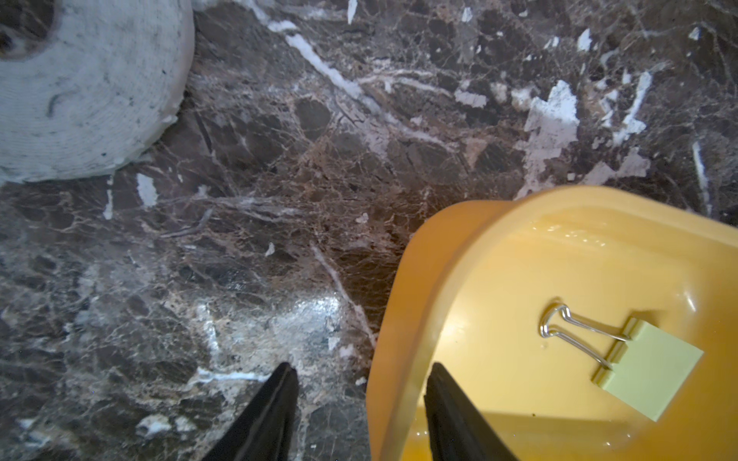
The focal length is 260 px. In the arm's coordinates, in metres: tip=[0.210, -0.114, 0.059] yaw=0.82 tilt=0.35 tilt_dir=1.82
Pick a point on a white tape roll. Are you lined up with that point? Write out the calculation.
White tape roll: pixel (90, 97)
Spot straight below the gripper: (345, 311)
Offset right in the picture ≈ -0.096 m
Offset up in the picture ≈ 0.096 m
Picture right, in the arm's axes = (cos(yaw), sin(yaw)) = (cos(0.82), sin(0.82)) = (0.682, 0.731)
Picture up, in the arm's axes = (-sin(yaw), cos(yaw)) = (-0.731, 0.682)
Move = offset right × picture right + offset up × picture up = -0.096 × (0.682, 0.731) + 0.096 × (-0.731, 0.682) = (-0.136, -0.005) m
Target = tip + move = (0.210, -0.114) + (-0.136, -0.005) = (0.074, -0.119) m
Length of the move = √((-0.136)² + (-0.005)²) = 0.136 m
Lined up (within 0.02 m)? 0.136 ≥ 0.02, so no
